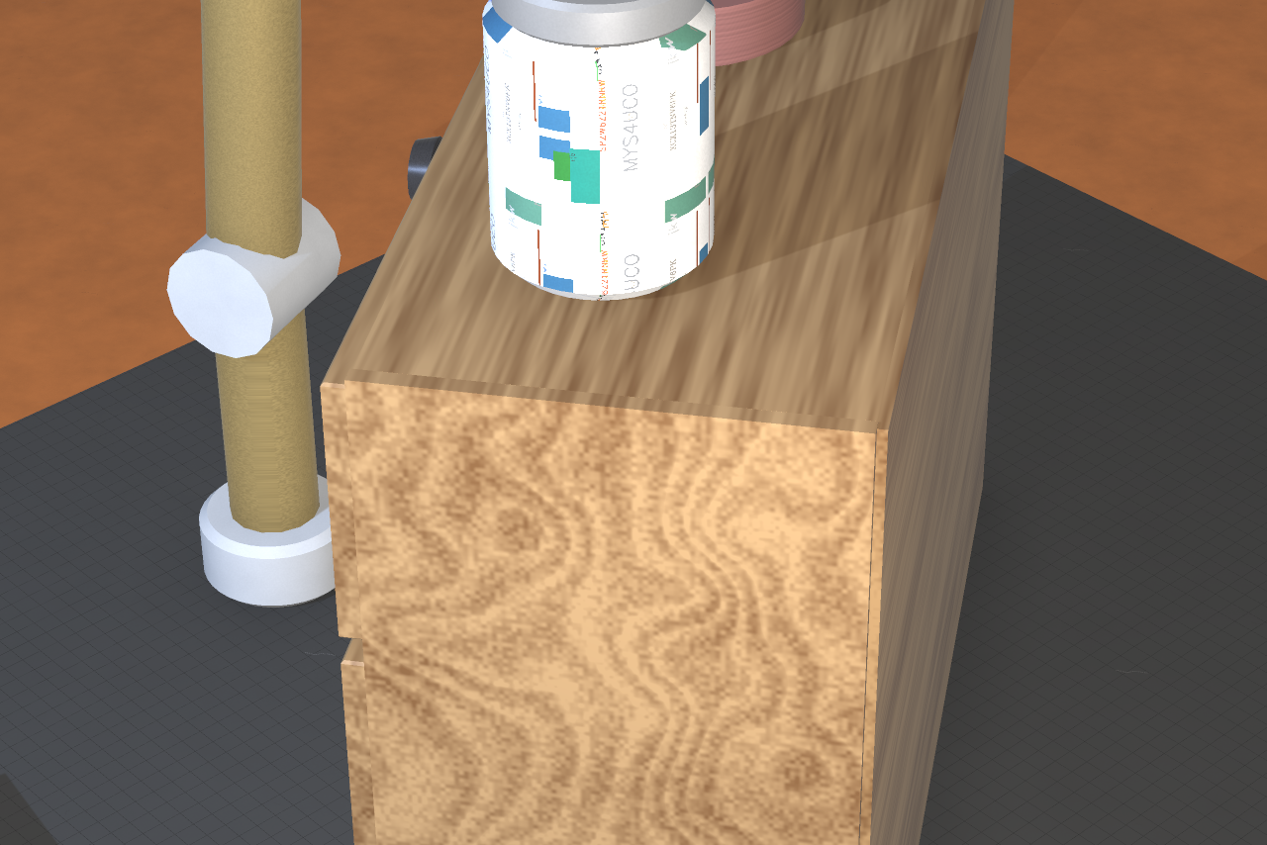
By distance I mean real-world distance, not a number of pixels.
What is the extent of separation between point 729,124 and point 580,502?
19.2cm

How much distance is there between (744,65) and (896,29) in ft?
0.213

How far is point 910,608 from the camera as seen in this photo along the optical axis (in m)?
1.174

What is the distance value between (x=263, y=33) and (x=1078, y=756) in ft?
1.539

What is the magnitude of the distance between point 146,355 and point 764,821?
1.847 meters

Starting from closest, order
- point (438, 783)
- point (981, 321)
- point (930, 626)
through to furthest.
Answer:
point (438, 783) → point (930, 626) → point (981, 321)

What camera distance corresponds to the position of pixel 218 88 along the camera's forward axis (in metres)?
1.365

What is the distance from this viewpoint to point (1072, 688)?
1.451m

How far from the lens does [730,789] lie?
1.092 meters

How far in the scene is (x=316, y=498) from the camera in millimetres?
1504

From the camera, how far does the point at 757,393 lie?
102.1cm

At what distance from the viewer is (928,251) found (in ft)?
3.586

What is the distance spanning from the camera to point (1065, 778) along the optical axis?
1.399m

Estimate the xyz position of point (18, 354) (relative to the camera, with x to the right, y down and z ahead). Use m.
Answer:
(-0.546, -0.060, 2.874)

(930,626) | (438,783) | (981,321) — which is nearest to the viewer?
(438,783)

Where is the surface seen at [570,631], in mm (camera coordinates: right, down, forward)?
(-21, 69, 1067)

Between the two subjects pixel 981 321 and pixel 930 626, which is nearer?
pixel 930 626

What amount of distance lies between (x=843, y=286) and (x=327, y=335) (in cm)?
66.6

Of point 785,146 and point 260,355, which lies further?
point 260,355

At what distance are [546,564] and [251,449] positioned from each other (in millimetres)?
441

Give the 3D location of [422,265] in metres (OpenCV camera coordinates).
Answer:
(-0.071, -0.053, 1.086)

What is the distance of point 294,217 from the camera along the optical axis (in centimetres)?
141.1
